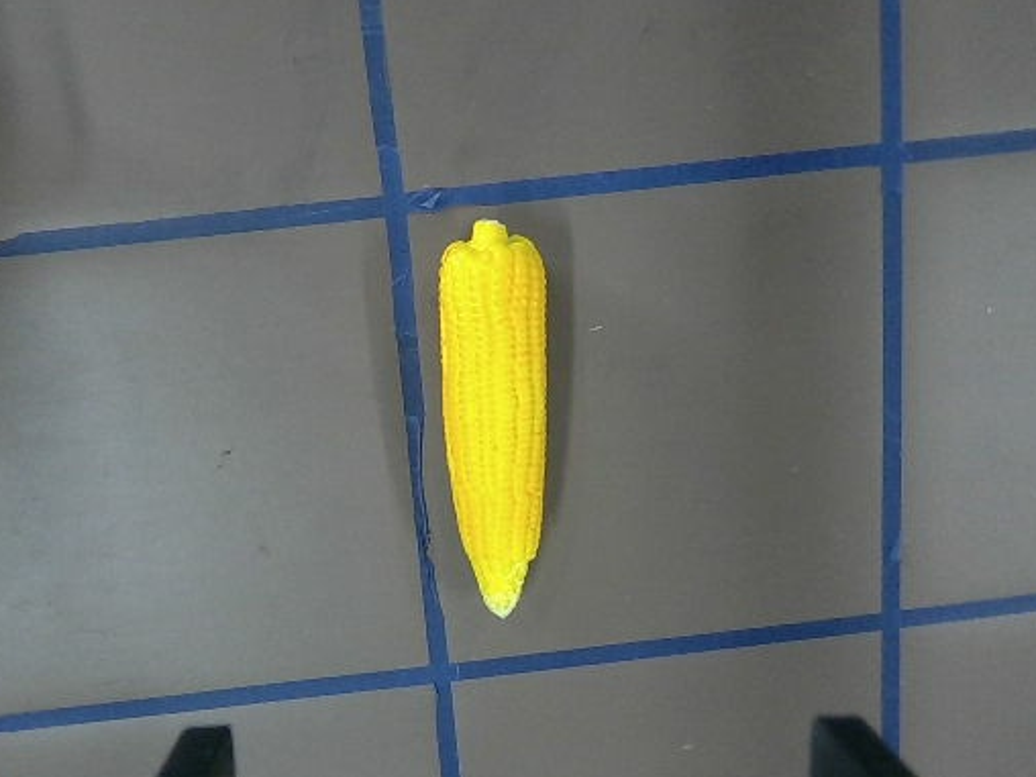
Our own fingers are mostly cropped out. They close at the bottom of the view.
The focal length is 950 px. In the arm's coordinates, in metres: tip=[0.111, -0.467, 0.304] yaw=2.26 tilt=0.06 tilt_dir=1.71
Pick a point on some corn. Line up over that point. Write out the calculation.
Corn: pixel (490, 276)
Where the gripper would land: (447, 448)
Error right in the image ≈ 0.019 m
Error up in the image ≈ 0.078 m
Image right, in the arm's axes = (cos(yaw), sin(yaw)) = (cos(2.26), sin(2.26)) = (-0.636, 0.772)
Image up, in the arm's axes = (-sin(yaw), cos(yaw)) = (-0.772, -0.636)
Move = error right × image right + error up × image up = 0.019 × (-0.636, 0.772) + 0.078 × (-0.772, -0.636) = (-0.072, -0.035) m
New position = tip + move = (0.111, -0.467) + (-0.072, -0.035) = (0.039, -0.502) m
Length of the move = √((-0.072)² + (-0.035)²) = 0.080 m
Lined up already (within 0.02 m)? 0.080 ≥ 0.02, so no
